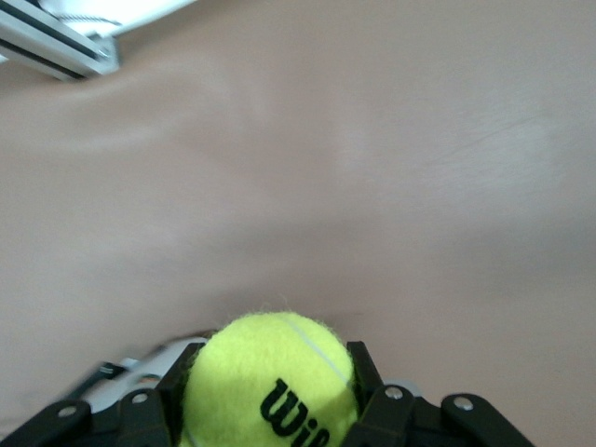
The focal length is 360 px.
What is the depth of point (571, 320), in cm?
33.4
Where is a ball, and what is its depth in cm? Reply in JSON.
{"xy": [272, 377], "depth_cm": 11.0}
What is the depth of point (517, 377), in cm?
34.5
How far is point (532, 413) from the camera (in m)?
0.345
